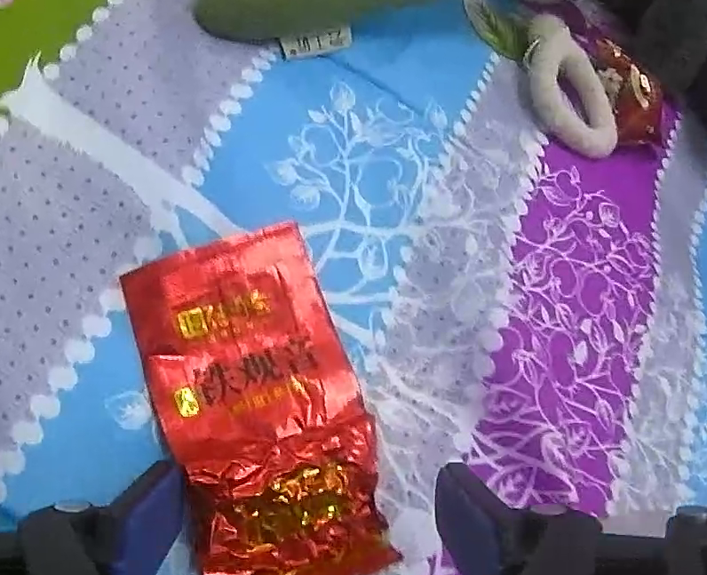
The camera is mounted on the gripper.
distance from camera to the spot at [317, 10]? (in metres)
0.250 m
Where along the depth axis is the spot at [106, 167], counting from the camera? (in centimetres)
18.7 cm
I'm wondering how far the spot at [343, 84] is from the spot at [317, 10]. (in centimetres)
3.2 cm
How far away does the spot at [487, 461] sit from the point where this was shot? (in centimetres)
21.3 cm
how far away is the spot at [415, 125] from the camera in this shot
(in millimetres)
263 mm
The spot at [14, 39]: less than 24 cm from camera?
yes
